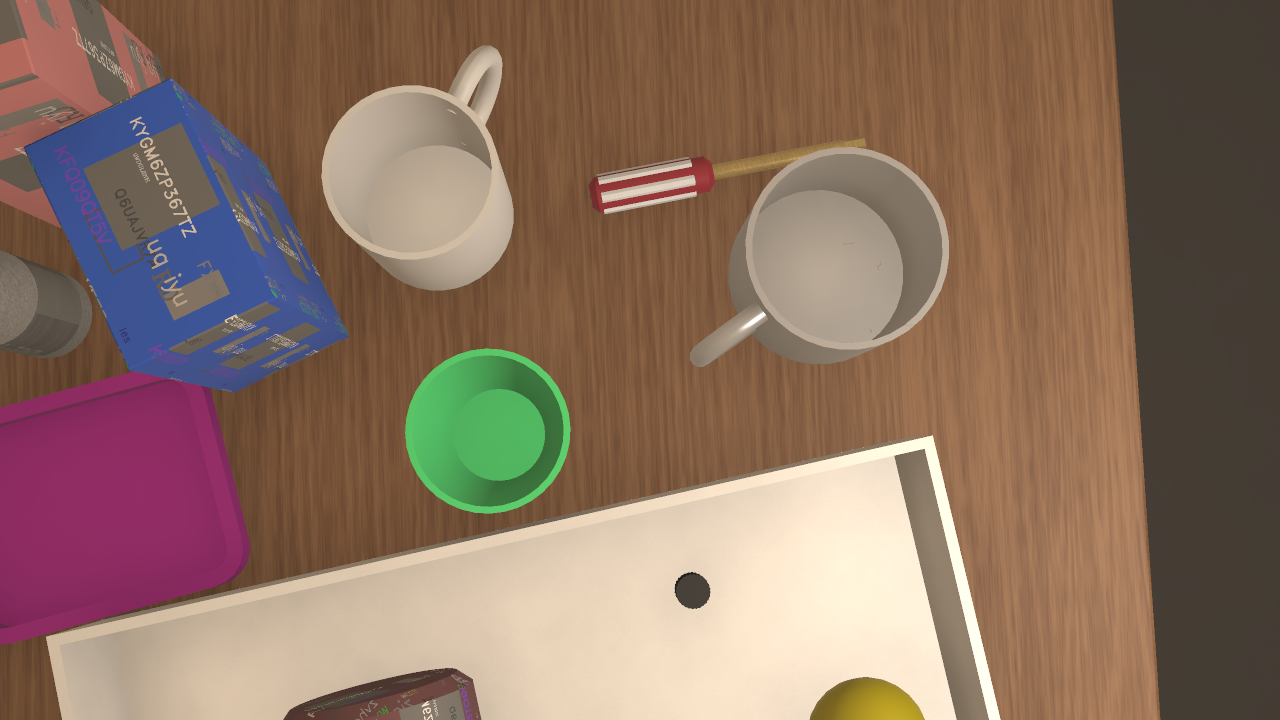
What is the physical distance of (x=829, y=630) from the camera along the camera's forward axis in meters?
0.728

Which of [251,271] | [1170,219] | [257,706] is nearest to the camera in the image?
[251,271]

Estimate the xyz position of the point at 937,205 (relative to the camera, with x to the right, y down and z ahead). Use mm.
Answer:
(132, -68, 657)

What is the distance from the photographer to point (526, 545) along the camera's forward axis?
727mm

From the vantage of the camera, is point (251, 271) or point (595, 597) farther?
point (595, 597)

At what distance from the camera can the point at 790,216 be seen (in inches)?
29.20

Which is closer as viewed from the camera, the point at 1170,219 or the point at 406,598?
the point at 406,598

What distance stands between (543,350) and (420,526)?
0.346ft

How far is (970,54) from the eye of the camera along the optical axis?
75.5cm

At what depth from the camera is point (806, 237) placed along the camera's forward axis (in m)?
0.741

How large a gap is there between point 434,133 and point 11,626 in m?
0.312

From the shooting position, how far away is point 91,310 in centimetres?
73.2

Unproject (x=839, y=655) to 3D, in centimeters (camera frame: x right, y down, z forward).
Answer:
(9.8, 14.5, 72.7)

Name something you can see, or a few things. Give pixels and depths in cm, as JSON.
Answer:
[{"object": "box", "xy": [185, 242], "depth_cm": 57.2}]

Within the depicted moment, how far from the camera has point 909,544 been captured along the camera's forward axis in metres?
0.732

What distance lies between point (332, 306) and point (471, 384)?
0.082 m

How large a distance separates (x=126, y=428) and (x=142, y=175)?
7.67 inches

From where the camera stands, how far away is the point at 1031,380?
743 mm
